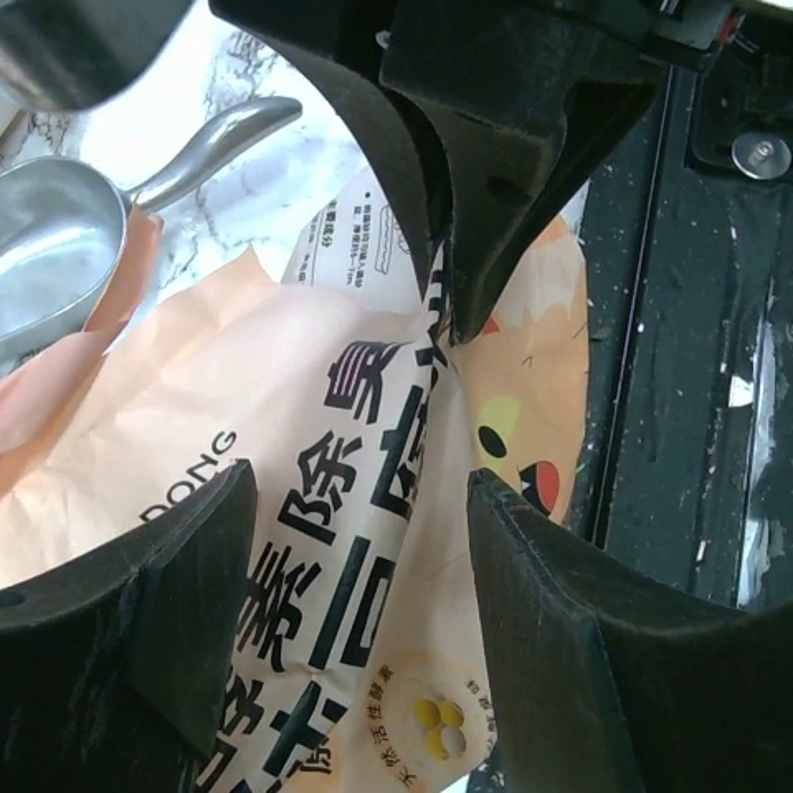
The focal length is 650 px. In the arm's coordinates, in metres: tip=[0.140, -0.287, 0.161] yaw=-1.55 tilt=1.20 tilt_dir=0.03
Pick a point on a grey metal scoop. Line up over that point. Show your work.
Grey metal scoop: at (4, 273)
Going straight down, the gripper lands at: (360, 485)
Error right in the image: about -0.190 m
Error up in the image: about 0.136 m
Image right, in the arm's axes = (cos(yaw), sin(yaw)) = (cos(-1.55), sin(-1.55)) = (0.021, -1.000)
Image up, in the arm's axes = (-sin(yaw), cos(yaw)) = (1.000, 0.021)
Move = error right * image right + error up * image up = -0.190 * (0.021, -1.000) + 0.136 * (1.000, 0.021) = (0.132, 0.193) m
Goal = tip + move = (0.140, -0.287) + (0.132, 0.193) = (0.272, -0.094) m
Length of the move = sqrt(0.132^2 + 0.193^2) = 0.234 m
Already lined up (within 0.02 m)? 0.234 >= 0.02, so no
